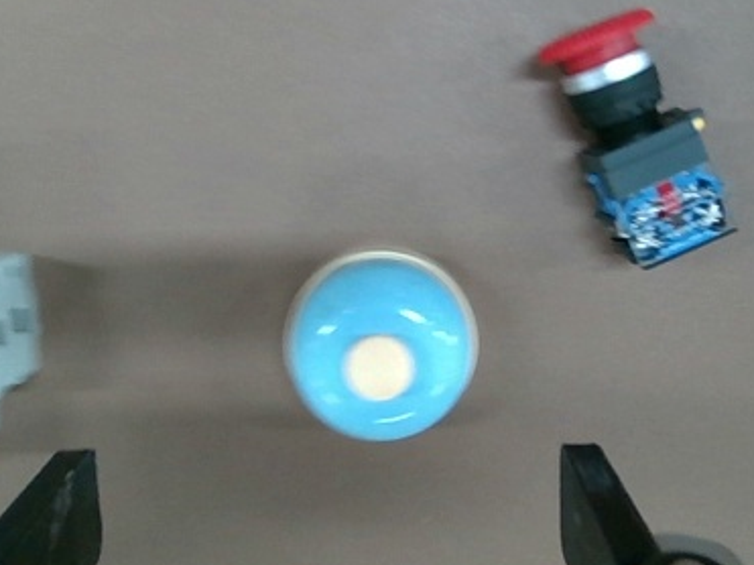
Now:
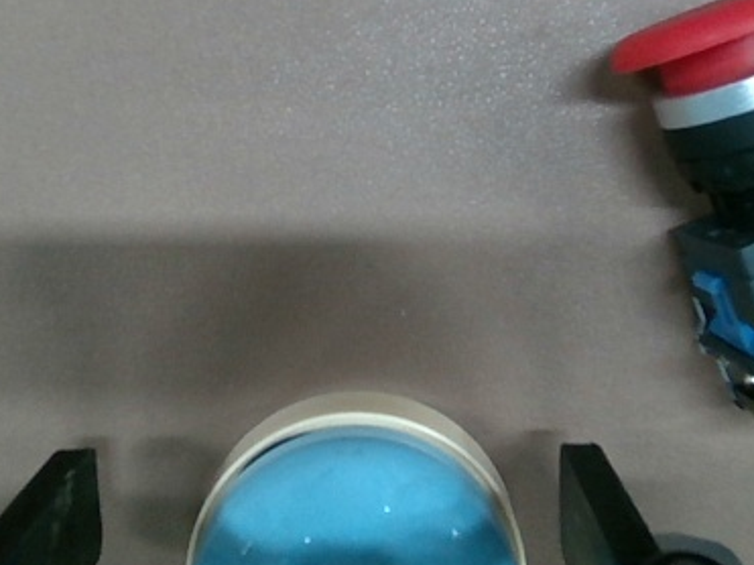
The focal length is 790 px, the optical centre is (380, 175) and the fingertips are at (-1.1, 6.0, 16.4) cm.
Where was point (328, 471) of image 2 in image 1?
[366, 276]
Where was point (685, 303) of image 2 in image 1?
[587, 195]
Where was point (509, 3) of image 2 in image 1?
[483, 25]
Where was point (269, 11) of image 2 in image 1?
[347, 33]
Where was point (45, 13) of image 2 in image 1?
[220, 38]
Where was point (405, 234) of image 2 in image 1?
[424, 158]
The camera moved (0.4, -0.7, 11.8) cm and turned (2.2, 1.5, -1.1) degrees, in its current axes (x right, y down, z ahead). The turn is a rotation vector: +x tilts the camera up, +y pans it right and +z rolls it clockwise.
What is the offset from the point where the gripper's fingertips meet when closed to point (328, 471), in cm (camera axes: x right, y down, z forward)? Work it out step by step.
In image 1: (366, 276)
Lens distortion: small
With the camera's turn undone = (366, 276) rotated by (-2.2, -1.5, 1.1) degrees = (343, 307)
Disparity in y = 307 - 471 = -164 px
Pixels from centre = 307 - 175 = 132 px
Depth = (focal length × move down - pixels from centre × move ahead) / disparity = (790 × (-0.7) - 132 × 11.8) / (-164) = (-553 - 1557.6) / (-164) = -2110.6 / (-164) = 12.9 cm
Right of the camera = (x - centre x) × depth / focal length = (328 - 380) × 12.9 / 790 = -0.8 cm
Down from the camera = (y - centre y) × depth / focal length = (471 - 175) × 12.9 / 790 = 4.8 cm
Offset = (right, down, depth) - fingertips = (-0.8, 4.8, 12.9) - (-1.1, 6.0, 16.4) = (0.3, -1.2, -3.5) cm
Is that point where the fingertips would close? maybe
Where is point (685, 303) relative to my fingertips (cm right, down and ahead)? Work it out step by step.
In image 1: (587, 195)
Lens distortion: small
With the camera's turn undone = (587, 195) rotated by (-2.2, -1.5, 1.1) degrees = (565, 229)
Disparity in x = 565 - 685 = -120 px
Pixels from centre = 565 - 380 = 185 px
Depth = (focal length × move right - pixels from centre × move ahead) / disparity = (790 × 0.4 - 185 × 11.8) / (-120) = (316 - 2183) / (-120) = -1867 / (-120) = 15.6 cm
Right of the camera = (x - centre x) × depth / focal length = (685 - 380) × 15.6 / 790 = 6.0 cm
Down from the camera = (y - centre y) × depth / focal length = (303 - 175) × 15.6 / 790 = 2.5 cm
Offset = (right, down, depth) - fingertips = (6.0, 2.5, 15.6) - (-1.1, 6.0, 16.4) = (7.1, -3.5, -0.8) cm
Is that point where the fingertips would close? no
